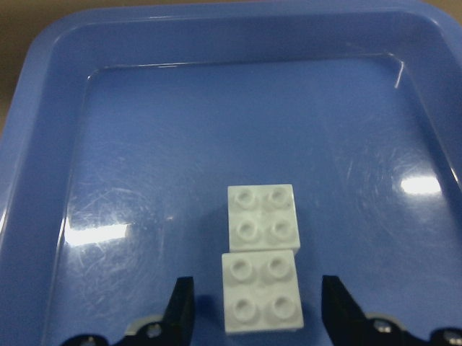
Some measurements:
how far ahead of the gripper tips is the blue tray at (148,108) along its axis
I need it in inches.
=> roughly 2.5 in
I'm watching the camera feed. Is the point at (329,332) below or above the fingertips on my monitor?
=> below
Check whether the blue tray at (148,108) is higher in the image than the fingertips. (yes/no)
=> yes
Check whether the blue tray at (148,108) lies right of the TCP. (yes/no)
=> no
